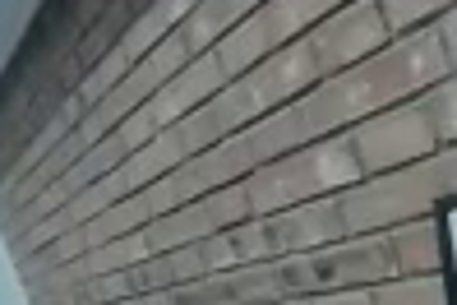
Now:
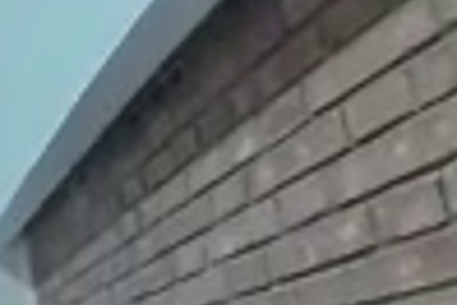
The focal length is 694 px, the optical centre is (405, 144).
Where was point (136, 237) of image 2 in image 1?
[81, 120]
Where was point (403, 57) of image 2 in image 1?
out of view
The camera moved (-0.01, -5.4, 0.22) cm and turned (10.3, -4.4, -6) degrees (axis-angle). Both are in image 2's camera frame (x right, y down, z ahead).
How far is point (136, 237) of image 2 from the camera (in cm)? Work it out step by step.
Same point in image 1: (81, 120)
Lens distortion: too large to triangulate
Depth by eye ≈ 129.1 cm
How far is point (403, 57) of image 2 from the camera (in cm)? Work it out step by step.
Same point in image 1: out of view, so can't triangulate
Depth by eye ≈ 71.8 cm
